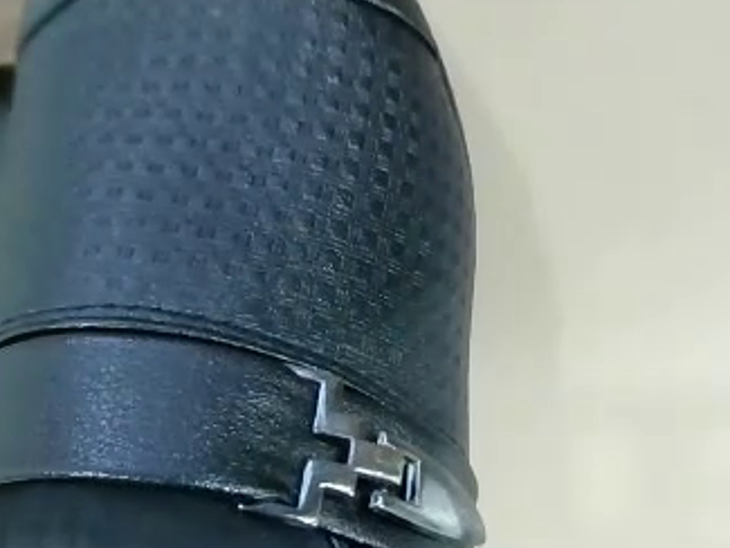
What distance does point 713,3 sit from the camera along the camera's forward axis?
0.30 meters

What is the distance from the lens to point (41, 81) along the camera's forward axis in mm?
124

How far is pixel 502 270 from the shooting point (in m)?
0.32

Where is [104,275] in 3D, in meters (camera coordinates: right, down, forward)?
(-0.034, 0.000, 0.104)

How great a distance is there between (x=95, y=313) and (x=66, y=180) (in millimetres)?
23

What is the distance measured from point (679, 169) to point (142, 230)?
253mm

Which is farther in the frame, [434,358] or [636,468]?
[636,468]

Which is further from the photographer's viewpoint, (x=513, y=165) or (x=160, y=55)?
(x=513, y=165)

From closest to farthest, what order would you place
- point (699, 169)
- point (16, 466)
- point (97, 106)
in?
point (16, 466)
point (97, 106)
point (699, 169)

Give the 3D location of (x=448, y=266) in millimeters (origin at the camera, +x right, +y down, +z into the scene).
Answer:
(13, -1, 131)

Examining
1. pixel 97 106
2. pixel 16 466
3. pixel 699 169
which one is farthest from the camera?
pixel 699 169

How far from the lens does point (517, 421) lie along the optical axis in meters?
0.32

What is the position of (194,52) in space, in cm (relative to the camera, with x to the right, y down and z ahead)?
(-2.5, -3.3, 11.7)

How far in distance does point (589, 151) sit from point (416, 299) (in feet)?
0.69

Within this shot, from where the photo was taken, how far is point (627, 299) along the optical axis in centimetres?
31.1

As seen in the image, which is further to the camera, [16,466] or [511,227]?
[511,227]

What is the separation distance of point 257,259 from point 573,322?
230 mm

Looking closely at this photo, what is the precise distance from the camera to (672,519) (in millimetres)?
313

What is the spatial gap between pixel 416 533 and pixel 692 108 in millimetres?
255

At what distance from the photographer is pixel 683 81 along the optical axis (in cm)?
30.3

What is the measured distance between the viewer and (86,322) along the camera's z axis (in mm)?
100

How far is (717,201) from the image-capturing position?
0.30 metres
